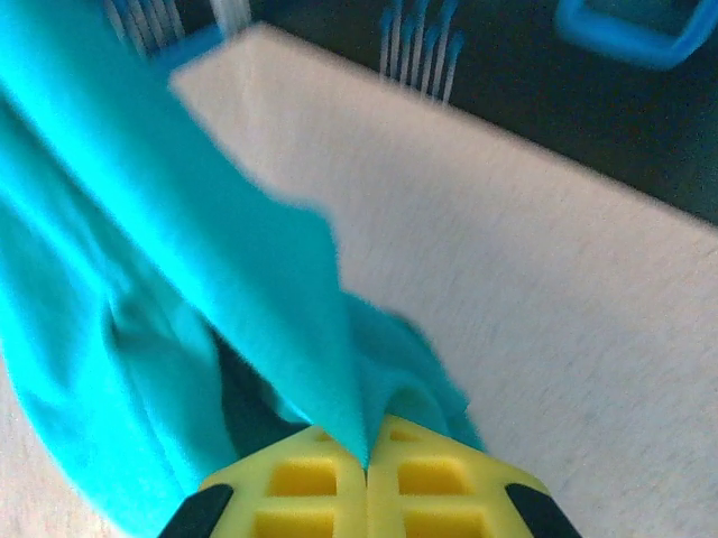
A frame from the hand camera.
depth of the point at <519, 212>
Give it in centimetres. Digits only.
49.5
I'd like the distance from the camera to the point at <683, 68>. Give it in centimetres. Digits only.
40.9
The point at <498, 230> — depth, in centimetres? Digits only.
48.0
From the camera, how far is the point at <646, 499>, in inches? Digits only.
13.0
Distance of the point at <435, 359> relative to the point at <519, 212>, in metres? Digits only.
0.210
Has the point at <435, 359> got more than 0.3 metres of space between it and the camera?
yes
